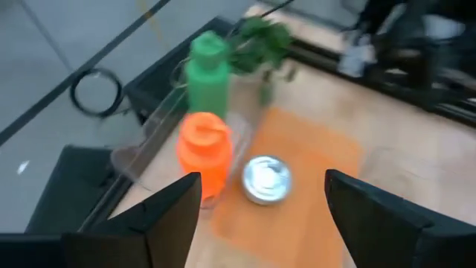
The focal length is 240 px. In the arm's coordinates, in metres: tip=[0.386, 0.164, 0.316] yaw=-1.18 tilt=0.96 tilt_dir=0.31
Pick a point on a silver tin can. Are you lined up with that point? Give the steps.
Silver tin can: at (266, 172)
Going straight down, the gripper lands at: (224, 266)
Error right in the picture ~ 0.067 m
Error up in the picture ~ 0.143 m
Picture right, in the arm's axes = (cos(yaw), sin(yaw)) = (cos(-1.18), sin(-1.18)) = (0.381, -0.925)
Picture up, in the arm's axes = (-sin(yaw), cos(yaw)) = (0.925, 0.381)
Move = error right * picture right + error up * picture up = 0.067 * (0.381, -0.925) + 0.143 * (0.925, 0.381) = (0.158, -0.007) m
Target = tip + move = (0.386, 0.164) + (0.158, -0.007) = (0.544, 0.157) m
Length of the move = sqrt(0.158**2 + (-0.007)**2) = 0.158 m
Lined up (within 0.02 m)? 0.158 >= 0.02, so no
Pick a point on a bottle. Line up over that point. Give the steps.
Bottle: at (207, 66)
Going straight down, the gripper lands at: (224, 266)
Error right in the picture ~ -0.044 m
Error up in the picture ~ 0.257 m
Picture right, in the arm's axes = (cos(yaw), sin(yaw)) = (cos(-1.18), sin(-1.18)) = (0.381, -0.925)
Picture up, in the arm's axes = (-sin(yaw), cos(yaw)) = (0.925, 0.381)
Move = error right * picture right + error up * picture up = -0.044 * (0.381, -0.925) + 0.257 * (0.925, 0.381) = (0.221, 0.139) m
Target = tip + move = (0.386, 0.164) + (0.221, 0.139) = (0.607, 0.303) m
Length of the move = sqrt(0.221**2 + 0.139**2) = 0.261 m
Lined up before moving (within 0.02 m)? 0.261 >= 0.02, so no
